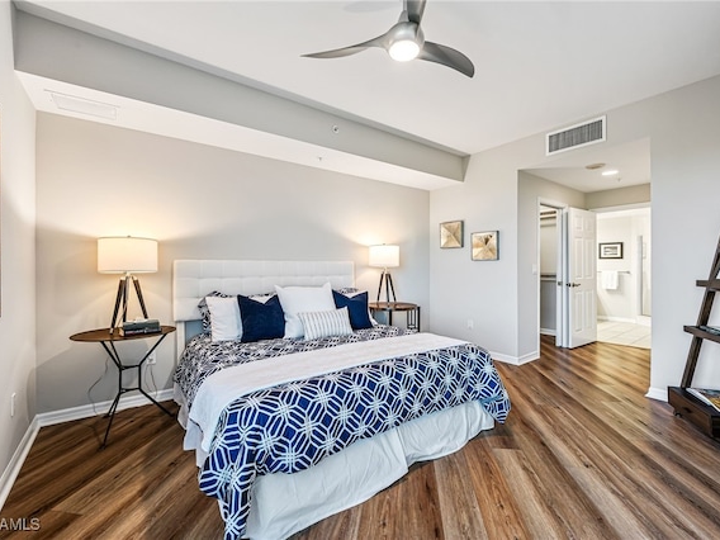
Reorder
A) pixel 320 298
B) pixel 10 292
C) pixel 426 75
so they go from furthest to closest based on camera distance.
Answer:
pixel 320 298
pixel 426 75
pixel 10 292

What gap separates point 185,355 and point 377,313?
8.07 feet

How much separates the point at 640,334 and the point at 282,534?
22.9 feet

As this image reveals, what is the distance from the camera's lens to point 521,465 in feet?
6.91

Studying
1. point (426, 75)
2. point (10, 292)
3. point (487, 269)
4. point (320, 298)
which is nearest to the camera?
point (10, 292)

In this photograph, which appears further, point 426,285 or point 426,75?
point 426,285

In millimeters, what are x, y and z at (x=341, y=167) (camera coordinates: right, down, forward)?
(-225, -1218, 4077)

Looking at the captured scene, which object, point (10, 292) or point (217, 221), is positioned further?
point (217, 221)

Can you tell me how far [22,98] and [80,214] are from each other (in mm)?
853

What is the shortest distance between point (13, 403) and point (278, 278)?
7.16 feet

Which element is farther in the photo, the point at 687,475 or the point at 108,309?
the point at 108,309

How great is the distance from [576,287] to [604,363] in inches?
47.1

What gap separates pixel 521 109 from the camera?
3.36m

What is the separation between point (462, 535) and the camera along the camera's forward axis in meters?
1.55

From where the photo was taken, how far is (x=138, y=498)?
179 cm

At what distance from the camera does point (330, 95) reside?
10.1ft

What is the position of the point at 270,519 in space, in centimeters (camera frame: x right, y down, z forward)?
(-40, 112, 153)

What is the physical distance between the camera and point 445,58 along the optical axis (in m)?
2.03

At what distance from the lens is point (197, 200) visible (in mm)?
3260

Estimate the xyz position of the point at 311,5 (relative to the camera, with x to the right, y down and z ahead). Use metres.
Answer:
(-0.29, -1.58, 2.04)

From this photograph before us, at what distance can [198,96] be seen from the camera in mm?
2679

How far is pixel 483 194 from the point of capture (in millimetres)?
4544

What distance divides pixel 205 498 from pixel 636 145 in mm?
4526
